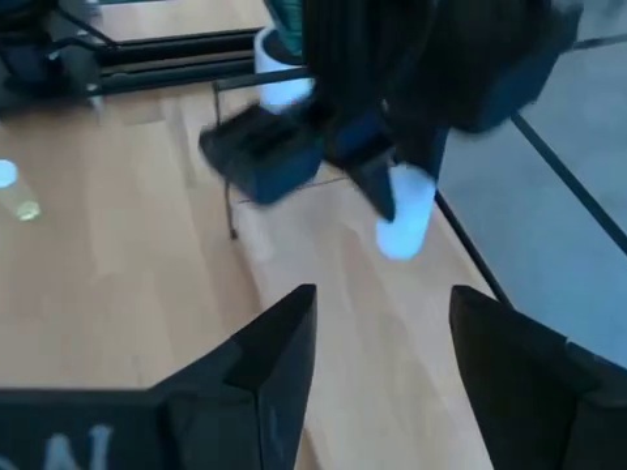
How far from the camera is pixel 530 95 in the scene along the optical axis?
149 millimetres

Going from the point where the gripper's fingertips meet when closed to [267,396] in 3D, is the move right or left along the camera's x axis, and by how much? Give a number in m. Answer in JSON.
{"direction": "left", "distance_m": 0.025}

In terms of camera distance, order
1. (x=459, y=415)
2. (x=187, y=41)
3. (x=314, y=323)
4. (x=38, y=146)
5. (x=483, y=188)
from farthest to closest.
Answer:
1. (x=483, y=188)
2. (x=187, y=41)
3. (x=38, y=146)
4. (x=459, y=415)
5. (x=314, y=323)

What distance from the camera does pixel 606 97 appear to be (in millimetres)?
2128

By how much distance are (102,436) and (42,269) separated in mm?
429

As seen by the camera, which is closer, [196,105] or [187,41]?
[196,105]

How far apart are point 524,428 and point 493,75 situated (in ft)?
0.369

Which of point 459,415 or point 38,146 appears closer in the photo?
point 459,415

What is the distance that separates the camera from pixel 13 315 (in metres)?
0.373

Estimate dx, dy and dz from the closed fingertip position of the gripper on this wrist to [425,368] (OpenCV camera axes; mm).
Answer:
(71, 88, 218)

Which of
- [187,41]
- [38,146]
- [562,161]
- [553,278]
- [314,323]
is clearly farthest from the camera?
[562,161]

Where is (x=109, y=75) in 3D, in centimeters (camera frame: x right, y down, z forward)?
(-24.8, -19.6, 52.7)

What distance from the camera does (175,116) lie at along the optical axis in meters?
0.520

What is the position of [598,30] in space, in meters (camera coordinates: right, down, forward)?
(1.789, -1.281, 2.485)

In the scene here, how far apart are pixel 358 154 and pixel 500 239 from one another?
151.4 cm

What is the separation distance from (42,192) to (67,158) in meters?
0.049

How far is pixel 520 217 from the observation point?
161.5cm

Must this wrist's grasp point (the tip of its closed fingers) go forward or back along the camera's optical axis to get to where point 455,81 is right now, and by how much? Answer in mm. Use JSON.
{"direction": "forward", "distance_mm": 38}

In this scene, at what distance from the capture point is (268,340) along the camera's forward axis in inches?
2.87

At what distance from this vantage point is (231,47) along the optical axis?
58.6 centimetres

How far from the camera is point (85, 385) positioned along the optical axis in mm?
347

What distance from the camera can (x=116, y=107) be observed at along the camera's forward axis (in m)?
0.519

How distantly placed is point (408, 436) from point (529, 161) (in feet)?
5.941

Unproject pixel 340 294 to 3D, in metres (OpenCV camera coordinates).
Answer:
(0.024, 0.050, 0.357)

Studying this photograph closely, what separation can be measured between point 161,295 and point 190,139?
20.0 centimetres

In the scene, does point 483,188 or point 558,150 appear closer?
point 483,188

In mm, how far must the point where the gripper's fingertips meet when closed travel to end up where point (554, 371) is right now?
52
